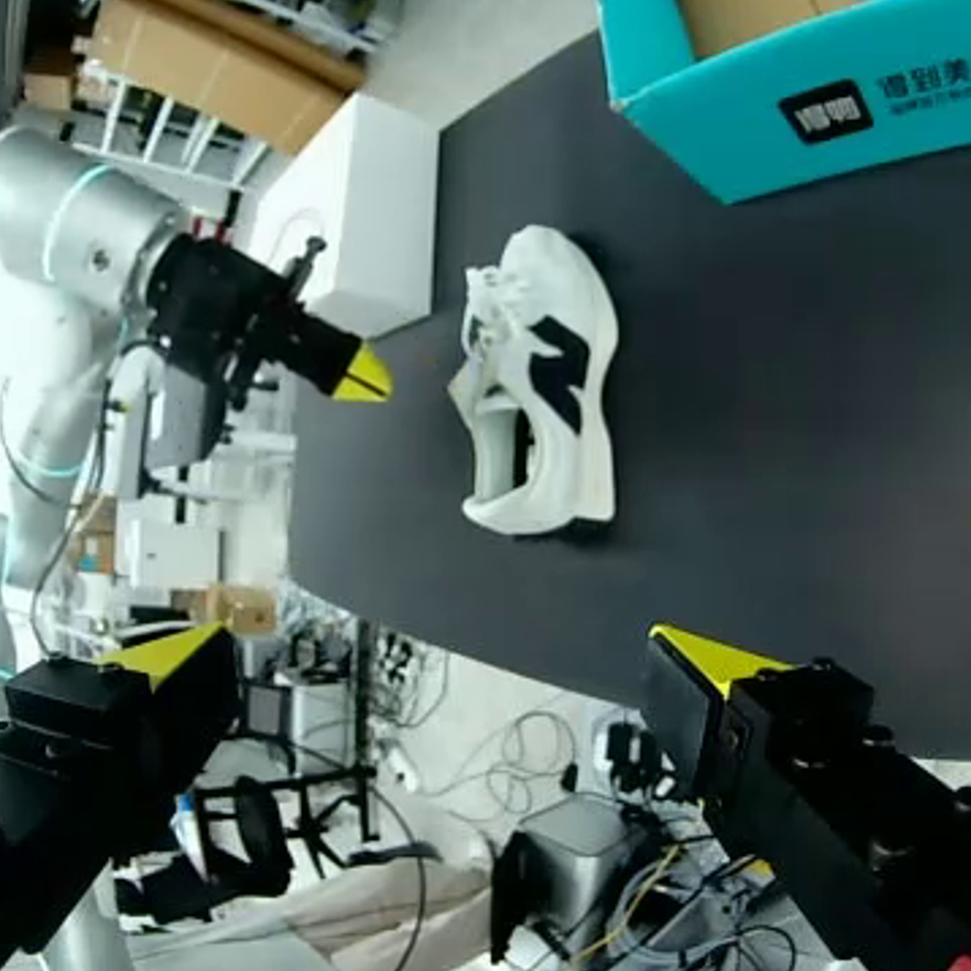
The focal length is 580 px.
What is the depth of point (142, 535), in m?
3.509
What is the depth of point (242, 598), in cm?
290.3
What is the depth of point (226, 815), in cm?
204.6
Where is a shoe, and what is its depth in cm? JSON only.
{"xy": [535, 394], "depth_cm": 44.5}
